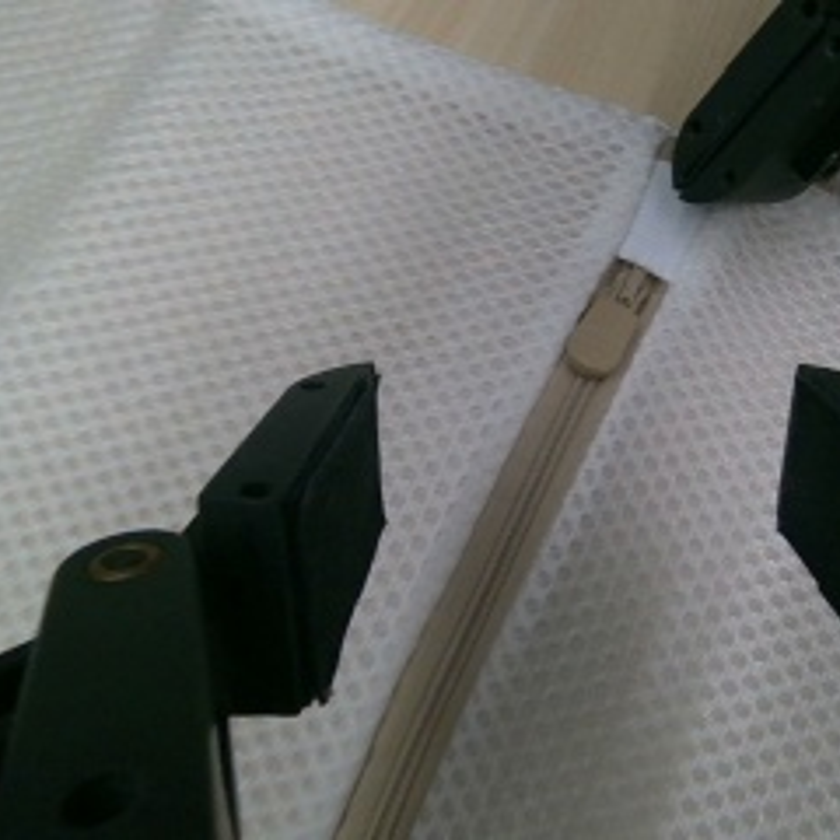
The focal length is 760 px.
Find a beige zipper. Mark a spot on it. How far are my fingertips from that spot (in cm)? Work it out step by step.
Where the fingertips would meet: at (603, 433), depth: about 11.2 cm
Beige zipper: at (565, 421), depth: about 14.7 cm
Forward = object depth - fingertip depth = 14.7 - 11.2 = 3.5 cm
Right of the fingertips: about -0.4 cm
Down from the fingertips: about -0.2 cm
Distance = sqrt(forward^2 + right^2 + down^2) = sqrt(3.5^2 + (-0.4)^2 + (-0.2)^2) = 3.5 cm
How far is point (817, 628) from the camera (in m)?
0.139
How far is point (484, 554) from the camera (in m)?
0.139
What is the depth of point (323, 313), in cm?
15.0
